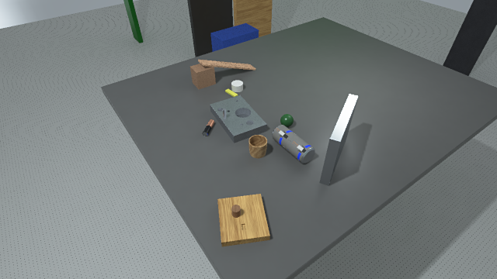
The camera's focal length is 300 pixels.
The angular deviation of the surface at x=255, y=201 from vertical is 90 deg.
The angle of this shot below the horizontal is 42 deg.
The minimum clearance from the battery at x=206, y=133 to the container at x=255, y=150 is 0.15 m.
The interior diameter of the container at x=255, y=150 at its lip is 0.05 m.
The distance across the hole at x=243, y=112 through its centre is 0.05 m.
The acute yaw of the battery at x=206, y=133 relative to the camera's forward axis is 15 deg.
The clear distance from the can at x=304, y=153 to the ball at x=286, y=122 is 0.03 m.
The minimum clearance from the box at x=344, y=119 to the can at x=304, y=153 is 0.04 m.
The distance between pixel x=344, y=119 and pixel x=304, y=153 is 0.14 m.
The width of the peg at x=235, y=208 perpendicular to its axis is 0.02 m.
